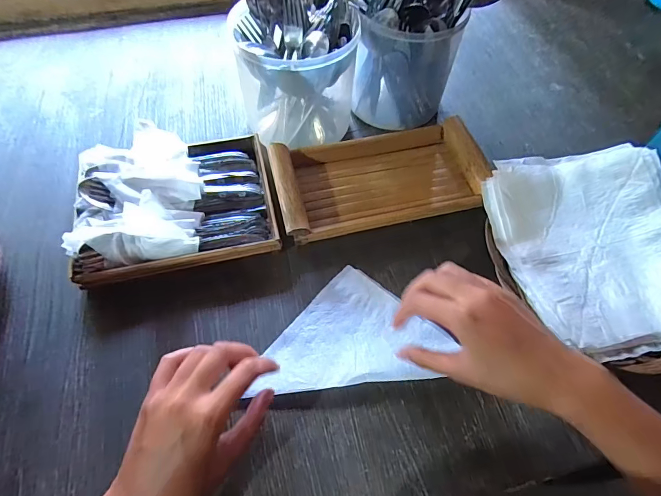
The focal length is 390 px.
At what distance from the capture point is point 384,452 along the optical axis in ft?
1.083

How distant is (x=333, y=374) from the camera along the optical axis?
35.2cm

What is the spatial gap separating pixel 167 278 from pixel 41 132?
303 mm

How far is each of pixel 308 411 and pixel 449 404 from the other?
0.416ft

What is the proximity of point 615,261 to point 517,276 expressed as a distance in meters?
0.112

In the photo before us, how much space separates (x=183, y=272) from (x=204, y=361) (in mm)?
142

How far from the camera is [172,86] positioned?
575mm

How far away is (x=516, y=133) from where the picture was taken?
1.755 feet

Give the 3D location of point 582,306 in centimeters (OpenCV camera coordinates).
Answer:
(23.8, 5.5, 36.8)

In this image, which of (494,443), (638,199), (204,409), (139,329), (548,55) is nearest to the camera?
(204,409)

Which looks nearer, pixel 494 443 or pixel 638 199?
pixel 494 443

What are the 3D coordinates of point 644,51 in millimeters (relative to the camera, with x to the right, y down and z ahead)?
(514, -322, 634)

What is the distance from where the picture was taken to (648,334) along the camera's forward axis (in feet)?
1.174

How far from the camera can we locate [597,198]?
43.0 centimetres

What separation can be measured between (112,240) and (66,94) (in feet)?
1.060

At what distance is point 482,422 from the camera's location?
1.132 ft

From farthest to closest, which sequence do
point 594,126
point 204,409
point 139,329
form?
point 594,126
point 139,329
point 204,409

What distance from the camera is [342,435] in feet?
1.103

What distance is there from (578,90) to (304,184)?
0.456 meters

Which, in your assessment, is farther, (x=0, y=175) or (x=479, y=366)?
(x=0, y=175)

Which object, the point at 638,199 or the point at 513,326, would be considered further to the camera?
the point at 638,199

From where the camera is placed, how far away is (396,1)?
402 mm

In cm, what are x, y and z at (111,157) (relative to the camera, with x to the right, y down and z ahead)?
(-23.8, -9.9, 42.3)
